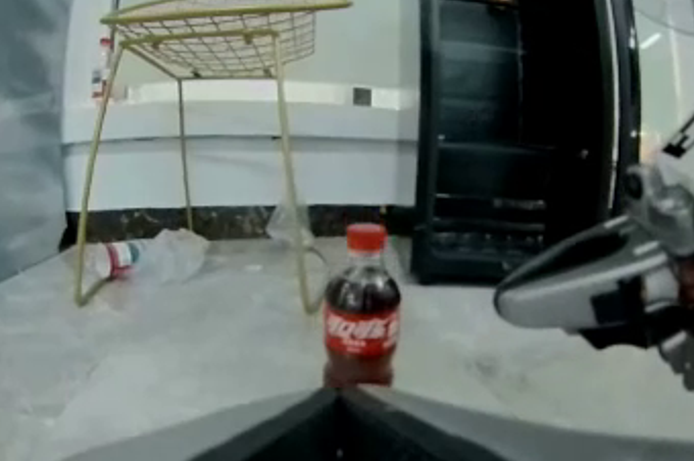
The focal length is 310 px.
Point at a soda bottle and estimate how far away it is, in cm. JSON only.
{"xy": [362, 300], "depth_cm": 21.6}
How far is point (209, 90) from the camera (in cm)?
95.6
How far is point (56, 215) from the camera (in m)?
0.66
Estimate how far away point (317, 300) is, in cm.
46.4
